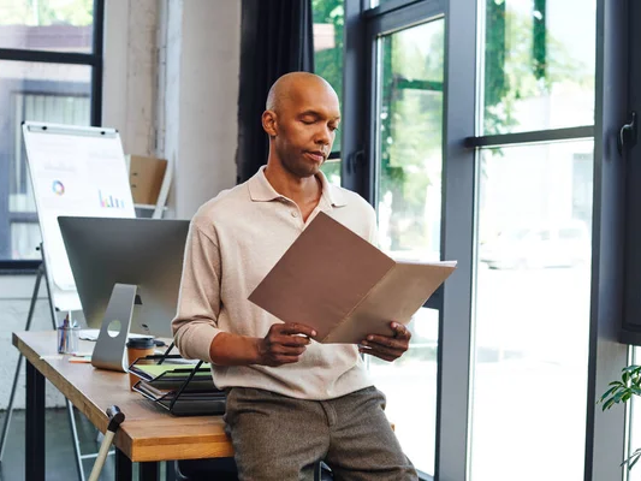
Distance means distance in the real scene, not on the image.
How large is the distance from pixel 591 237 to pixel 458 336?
83cm

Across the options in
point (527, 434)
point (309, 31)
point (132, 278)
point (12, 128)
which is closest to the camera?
point (132, 278)

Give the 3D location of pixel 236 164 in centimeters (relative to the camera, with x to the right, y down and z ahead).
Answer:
(-49, -44, 526)

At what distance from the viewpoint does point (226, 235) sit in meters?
1.88

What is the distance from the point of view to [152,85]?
5.62 metres

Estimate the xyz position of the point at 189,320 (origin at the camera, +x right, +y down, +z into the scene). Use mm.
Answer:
(-272, 166, 1886)

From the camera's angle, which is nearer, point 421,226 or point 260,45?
point 421,226

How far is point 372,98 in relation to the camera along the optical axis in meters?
4.16

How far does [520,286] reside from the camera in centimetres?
332

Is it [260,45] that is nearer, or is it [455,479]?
[455,479]

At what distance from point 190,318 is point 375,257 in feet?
1.57

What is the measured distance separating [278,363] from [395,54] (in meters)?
2.55

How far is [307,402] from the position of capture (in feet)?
6.05

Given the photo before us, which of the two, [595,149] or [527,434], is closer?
[595,149]

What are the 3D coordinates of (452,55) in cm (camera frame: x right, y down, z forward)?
(51, -71, 349)

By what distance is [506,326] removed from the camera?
339 centimetres

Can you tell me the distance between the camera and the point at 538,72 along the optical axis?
126 inches

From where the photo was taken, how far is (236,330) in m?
1.90

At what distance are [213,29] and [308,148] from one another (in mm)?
3496

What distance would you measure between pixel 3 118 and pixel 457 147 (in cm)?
309

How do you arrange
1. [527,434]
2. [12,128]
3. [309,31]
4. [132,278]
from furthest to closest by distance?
[12,128] > [309,31] > [527,434] > [132,278]

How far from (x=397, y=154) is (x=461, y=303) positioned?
31.7 inches

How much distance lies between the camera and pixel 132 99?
5.58 m
